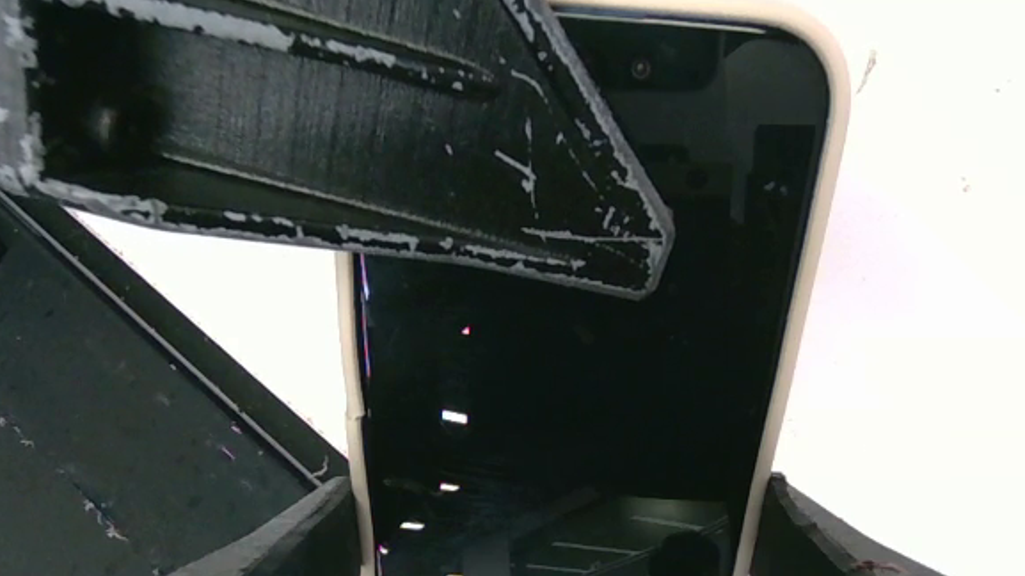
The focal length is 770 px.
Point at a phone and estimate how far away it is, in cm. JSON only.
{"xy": [564, 413], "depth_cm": 12.7}
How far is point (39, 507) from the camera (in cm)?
30.2
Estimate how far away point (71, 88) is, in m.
0.085
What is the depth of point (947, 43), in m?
0.279
